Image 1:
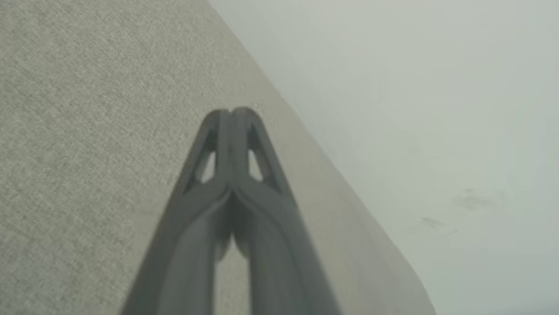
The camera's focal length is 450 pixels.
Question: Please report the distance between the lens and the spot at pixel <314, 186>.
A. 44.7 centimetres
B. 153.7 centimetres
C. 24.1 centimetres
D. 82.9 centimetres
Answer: A. 44.7 centimetres

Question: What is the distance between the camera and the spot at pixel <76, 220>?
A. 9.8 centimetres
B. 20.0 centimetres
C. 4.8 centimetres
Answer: B. 20.0 centimetres

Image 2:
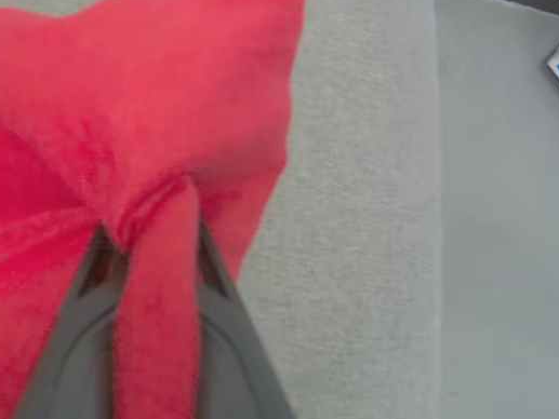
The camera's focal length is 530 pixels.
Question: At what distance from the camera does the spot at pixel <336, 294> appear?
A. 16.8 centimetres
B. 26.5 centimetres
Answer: B. 26.5 centimetres

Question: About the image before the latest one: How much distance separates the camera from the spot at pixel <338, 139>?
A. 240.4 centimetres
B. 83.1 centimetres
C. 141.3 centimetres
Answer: B. 83.1 centimetres

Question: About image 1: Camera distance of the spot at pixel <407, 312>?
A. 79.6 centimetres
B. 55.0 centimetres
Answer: B. 55.0 centimetres

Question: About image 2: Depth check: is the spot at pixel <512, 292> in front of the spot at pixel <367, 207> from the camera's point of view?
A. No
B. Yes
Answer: A. No

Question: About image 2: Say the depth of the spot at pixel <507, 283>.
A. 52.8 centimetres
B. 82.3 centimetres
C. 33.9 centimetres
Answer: B. 82.3 centimetres

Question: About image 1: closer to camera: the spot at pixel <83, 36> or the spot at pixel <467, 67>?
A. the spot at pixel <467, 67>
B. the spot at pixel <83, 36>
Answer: B. the spot at pixel <83, 36>

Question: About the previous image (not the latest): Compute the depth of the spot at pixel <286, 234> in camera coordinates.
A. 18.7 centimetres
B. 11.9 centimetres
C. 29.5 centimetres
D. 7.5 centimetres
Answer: D. 7.5 centimetres

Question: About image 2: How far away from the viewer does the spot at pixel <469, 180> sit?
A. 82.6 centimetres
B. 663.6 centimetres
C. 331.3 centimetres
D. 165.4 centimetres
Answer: A. 82.6 centimetres

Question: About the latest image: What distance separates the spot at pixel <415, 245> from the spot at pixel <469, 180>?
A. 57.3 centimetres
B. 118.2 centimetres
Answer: A. 57.3 centimetres

